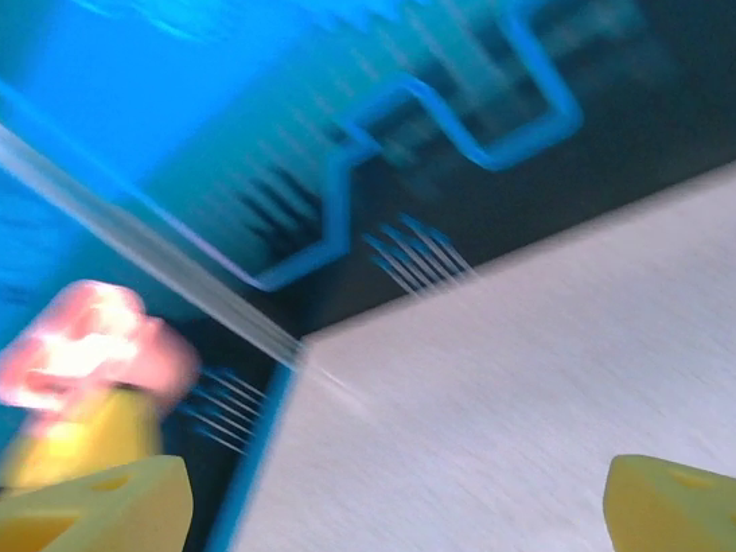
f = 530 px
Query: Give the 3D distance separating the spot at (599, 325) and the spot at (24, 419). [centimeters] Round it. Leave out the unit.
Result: 74
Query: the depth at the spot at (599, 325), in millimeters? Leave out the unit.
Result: 549
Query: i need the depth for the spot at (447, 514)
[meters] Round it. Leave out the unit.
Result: 0.53
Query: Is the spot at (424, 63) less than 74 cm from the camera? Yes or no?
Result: yes
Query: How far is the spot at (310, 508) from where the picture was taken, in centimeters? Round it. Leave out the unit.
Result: 69
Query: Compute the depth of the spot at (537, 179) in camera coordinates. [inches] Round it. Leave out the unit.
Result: 25
